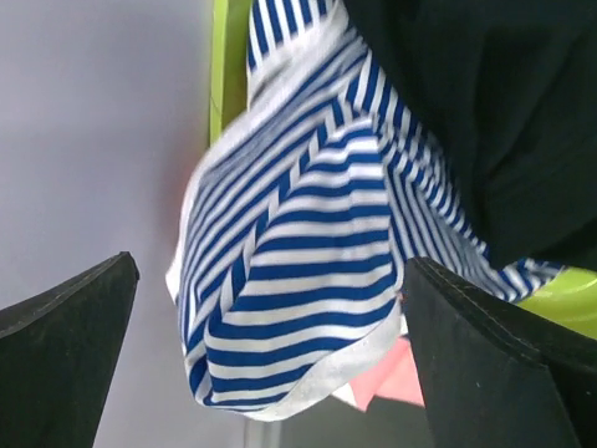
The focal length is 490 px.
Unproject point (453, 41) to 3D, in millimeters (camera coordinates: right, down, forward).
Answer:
(59, -69, 183)

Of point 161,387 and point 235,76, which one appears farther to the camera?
point 161,387

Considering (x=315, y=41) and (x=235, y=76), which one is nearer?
(x=315, y=41)

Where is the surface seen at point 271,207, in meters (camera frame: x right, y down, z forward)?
(-0.011, -0.007, 0.200)

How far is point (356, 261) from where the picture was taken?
188 millimetres

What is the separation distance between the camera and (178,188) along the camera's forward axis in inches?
11.28

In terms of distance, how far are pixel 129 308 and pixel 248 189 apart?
8.6 centimetres

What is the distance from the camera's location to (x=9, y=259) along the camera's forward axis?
0.20m

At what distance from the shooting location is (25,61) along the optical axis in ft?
0.59

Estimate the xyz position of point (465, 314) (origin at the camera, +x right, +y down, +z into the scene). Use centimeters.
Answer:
(3.4, 1.8, 9.9)

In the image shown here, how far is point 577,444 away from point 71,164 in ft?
0.68

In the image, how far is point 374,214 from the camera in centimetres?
19.0

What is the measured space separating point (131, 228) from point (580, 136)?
215mm

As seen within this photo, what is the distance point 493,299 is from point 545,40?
108mm

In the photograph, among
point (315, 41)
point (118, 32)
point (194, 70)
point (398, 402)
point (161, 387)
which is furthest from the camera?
point (398, 402)

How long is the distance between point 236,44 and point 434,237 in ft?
0.51

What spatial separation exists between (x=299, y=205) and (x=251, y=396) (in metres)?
0.07

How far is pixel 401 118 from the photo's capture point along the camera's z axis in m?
0.23

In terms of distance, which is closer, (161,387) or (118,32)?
(118,32)

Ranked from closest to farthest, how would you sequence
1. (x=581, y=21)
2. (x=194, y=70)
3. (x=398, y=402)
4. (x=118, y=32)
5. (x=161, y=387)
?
(x=581, y=21)
(x=118, y=32)
(x=194, y=70)
(x=161, y=387)
(x=398, y=402)

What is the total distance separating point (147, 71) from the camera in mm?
238

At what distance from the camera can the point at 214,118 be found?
0.954 ft

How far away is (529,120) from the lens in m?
0.19
